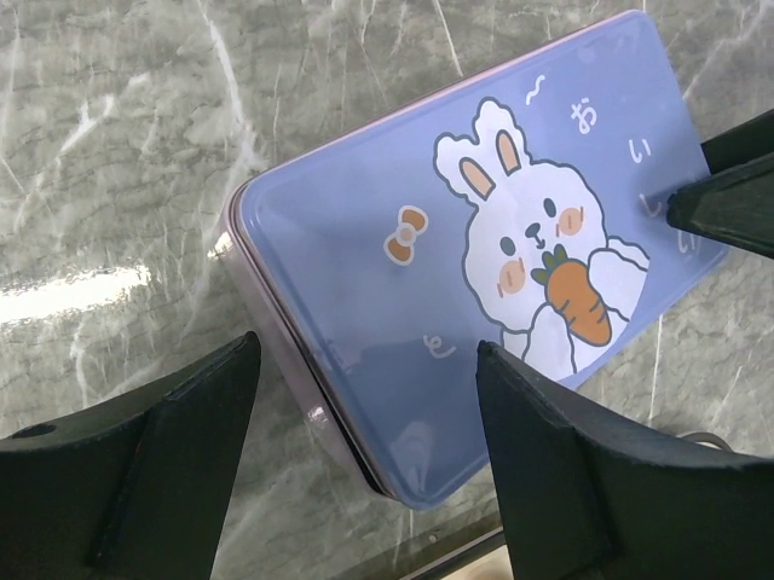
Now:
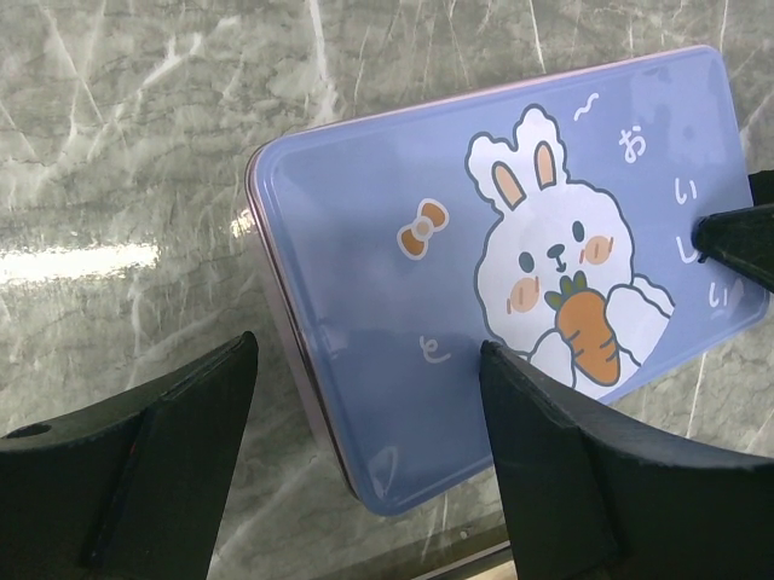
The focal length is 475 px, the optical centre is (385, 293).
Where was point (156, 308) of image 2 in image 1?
[100, 363]
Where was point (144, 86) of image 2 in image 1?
[62, 153]
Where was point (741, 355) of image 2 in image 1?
[698, 330]
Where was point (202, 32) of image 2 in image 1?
[113, 93]
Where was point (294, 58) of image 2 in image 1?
[208, 105]
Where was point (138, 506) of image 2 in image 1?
on the gripper
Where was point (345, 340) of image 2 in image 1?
moved
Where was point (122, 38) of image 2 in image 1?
[34, 109]
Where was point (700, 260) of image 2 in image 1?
moved
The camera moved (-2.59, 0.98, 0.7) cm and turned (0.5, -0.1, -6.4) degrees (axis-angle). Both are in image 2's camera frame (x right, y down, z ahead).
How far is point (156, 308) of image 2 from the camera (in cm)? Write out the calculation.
Match in image 1: (100, 363)
Lens distortion: small
With the camera's turn undone = (100, 363) rotated by (-0.5, 0.1, 6.4) degrees = (95, 335)
Shift in x = 95 − 156 = -61 px
Pixels from centre = 95 − 385 = -290 px
Depth = (focal length × move right − pixels from centre × move ahead) ÷ shift = (475 × (-2.59) − (-290) × 0.7) ÷ (-61) = (-1230.25 − (-203)) ÷ (-61) = -1027.25 ÷ (-61) = 16.8 cm
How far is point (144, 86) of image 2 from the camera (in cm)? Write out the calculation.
Match in image 1: (62, 153)
Lens distortion: small
With the camera's turn undone = (62, 153) rotated by (-0.5, 0.1, 6.4) degrees = (81, 123)
Shift in x = 81 − 144 = -63 px
Pixels from centre = 81 − 385 = -304 px
Depth = (focal length × move right − pixels from centre × move ahead) ÷ shift = (475 × (-2.59) − (-304) × 0.7) ÷ (-63) = (-1230.25 − (-212.8)) ÷ (-63) = -1017.45 ÷ (-63) = 16.2 cm
